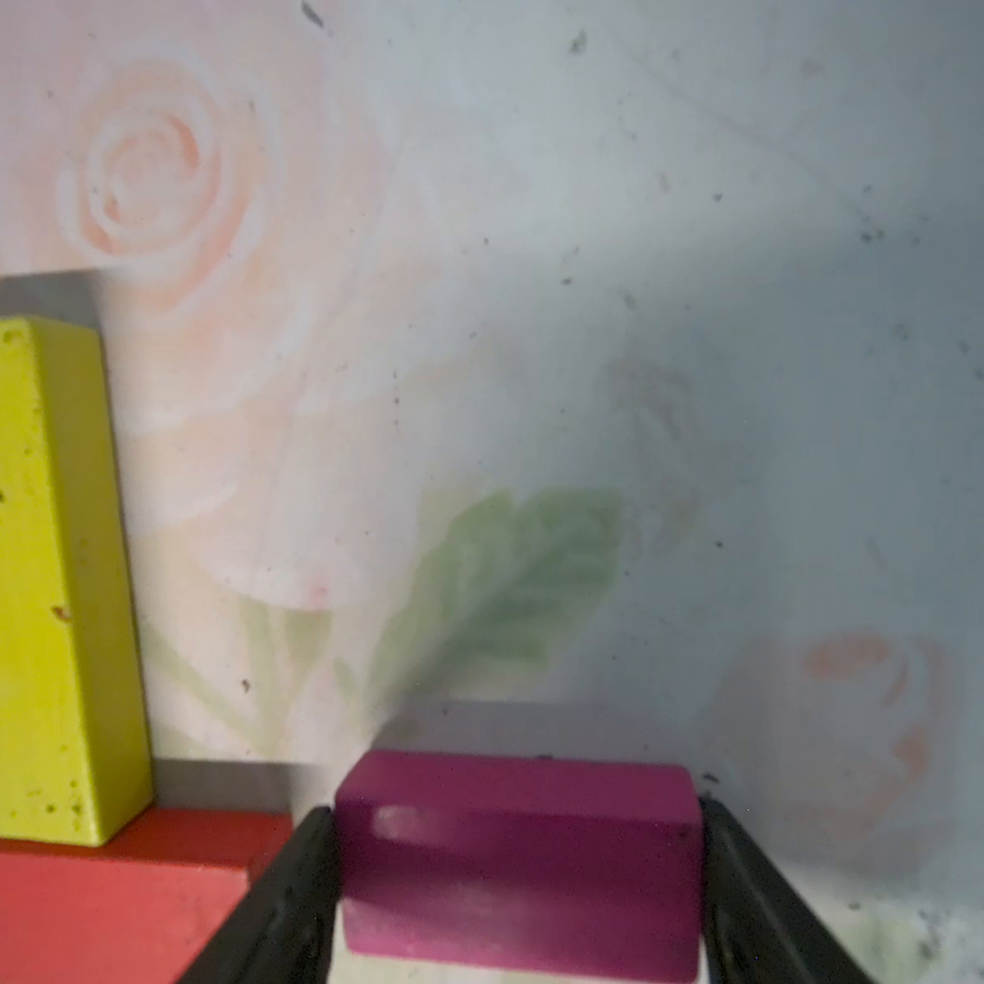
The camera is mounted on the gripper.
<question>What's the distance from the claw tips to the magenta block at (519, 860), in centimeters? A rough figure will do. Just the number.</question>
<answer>1</answer>
